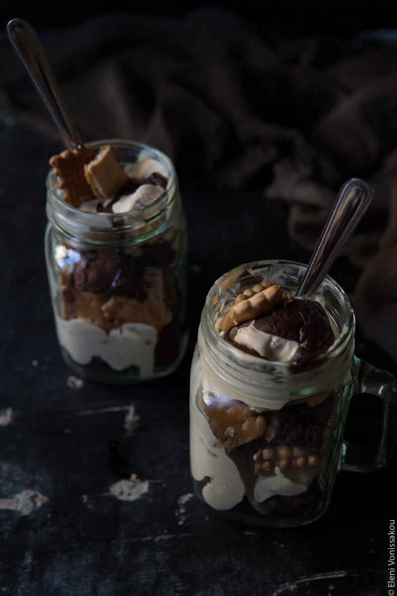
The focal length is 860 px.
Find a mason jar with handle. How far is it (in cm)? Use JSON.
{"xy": [120, 275], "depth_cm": 46.9}
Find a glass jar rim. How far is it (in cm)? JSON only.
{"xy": [280, 365], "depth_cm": 38.6}
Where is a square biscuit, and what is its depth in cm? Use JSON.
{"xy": [73, 174], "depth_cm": 47.5}
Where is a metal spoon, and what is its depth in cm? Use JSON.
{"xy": [42, 78], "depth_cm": 45.9}
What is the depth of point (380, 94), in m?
0.631
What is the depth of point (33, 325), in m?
0.562
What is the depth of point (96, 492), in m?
0.477
